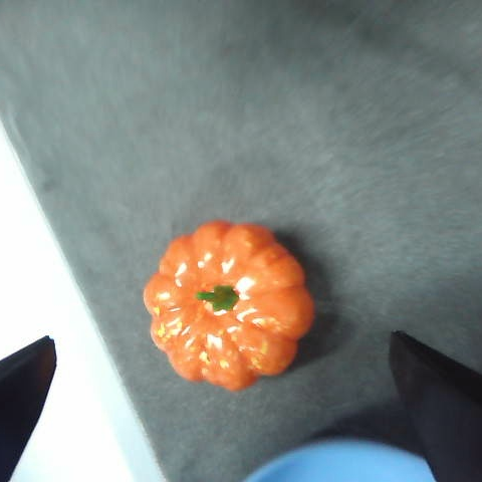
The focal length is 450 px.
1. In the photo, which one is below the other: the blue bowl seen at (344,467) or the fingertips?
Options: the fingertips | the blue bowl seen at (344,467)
the blue bowl seen at (344,467)
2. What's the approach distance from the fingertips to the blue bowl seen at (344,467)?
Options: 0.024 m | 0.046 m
0.046 m
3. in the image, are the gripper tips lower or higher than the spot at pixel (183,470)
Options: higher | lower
higher
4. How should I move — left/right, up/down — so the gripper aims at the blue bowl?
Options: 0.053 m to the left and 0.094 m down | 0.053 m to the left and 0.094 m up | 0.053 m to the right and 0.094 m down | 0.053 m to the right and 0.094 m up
0.053 m to the right and 0.094 m down
